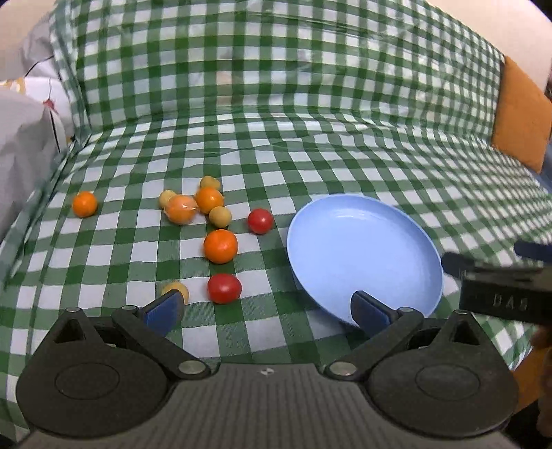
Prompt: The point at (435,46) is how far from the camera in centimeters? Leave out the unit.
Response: 50.3

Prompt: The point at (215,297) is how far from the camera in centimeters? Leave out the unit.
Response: 24.0

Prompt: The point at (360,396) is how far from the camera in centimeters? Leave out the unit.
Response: 4.8

